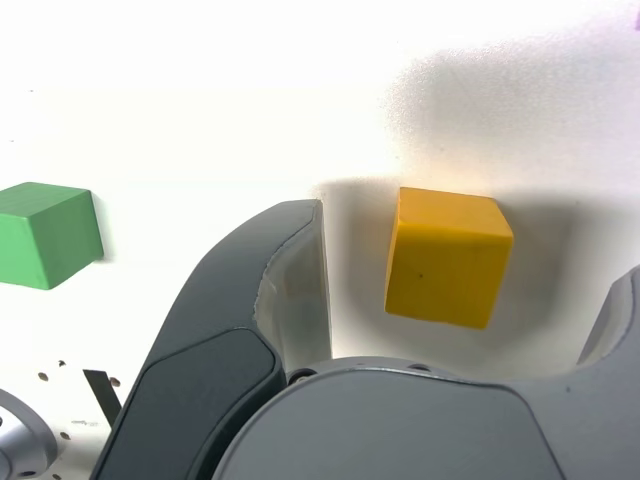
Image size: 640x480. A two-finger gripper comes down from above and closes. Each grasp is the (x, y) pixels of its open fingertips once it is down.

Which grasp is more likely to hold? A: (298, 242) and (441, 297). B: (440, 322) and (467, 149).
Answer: B

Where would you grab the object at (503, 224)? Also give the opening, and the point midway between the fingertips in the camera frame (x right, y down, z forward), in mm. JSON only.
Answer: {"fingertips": [[367, 235], [512, 252]], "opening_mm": 62, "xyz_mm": [53, 1, 170]}

